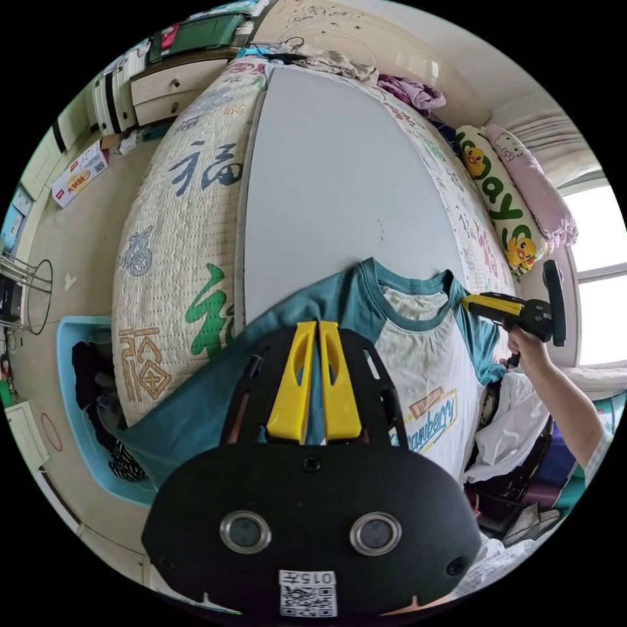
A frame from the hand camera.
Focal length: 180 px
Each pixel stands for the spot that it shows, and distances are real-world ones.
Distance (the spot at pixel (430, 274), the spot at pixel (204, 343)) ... 34.4 cm.
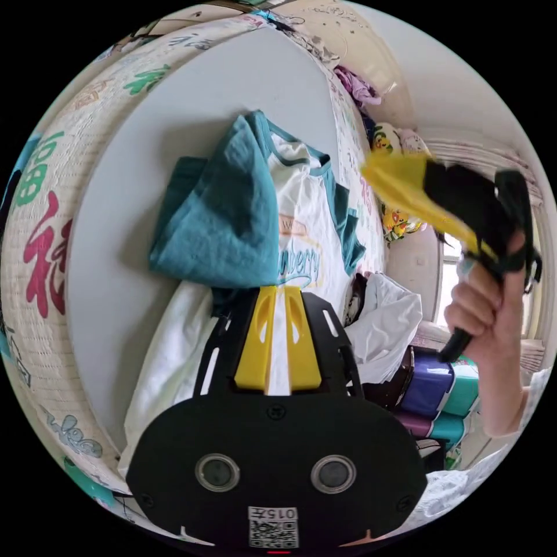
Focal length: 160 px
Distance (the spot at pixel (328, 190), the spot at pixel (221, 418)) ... 42.0 cm.
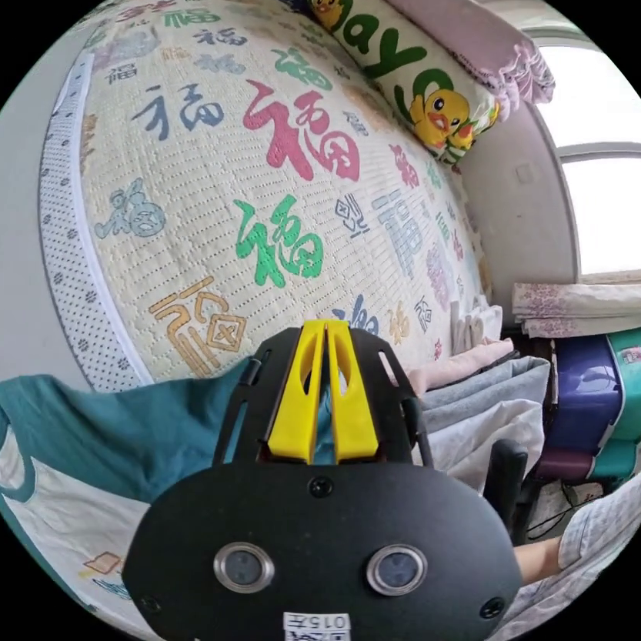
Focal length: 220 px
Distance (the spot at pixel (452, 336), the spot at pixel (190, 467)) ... 64.0 cm.
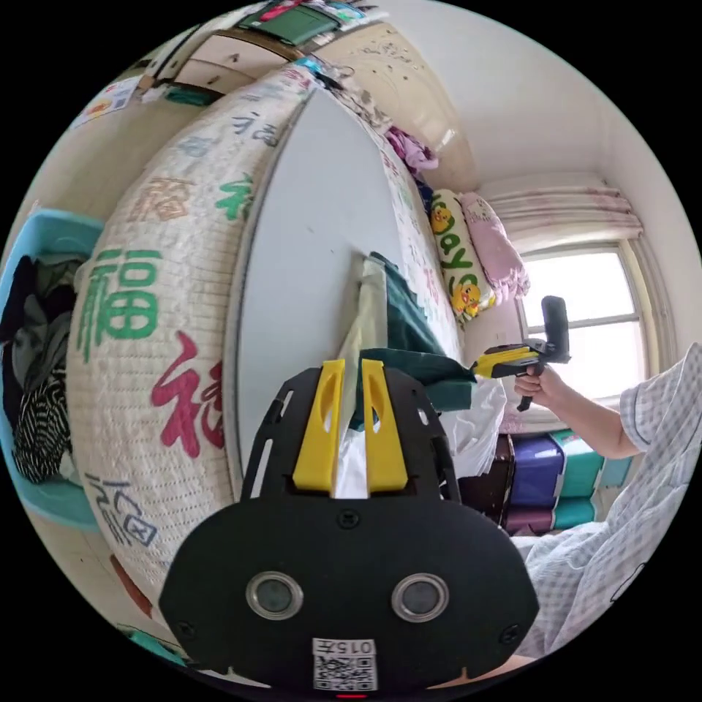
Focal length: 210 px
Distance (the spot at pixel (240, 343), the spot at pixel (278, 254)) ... 12.0 cm.
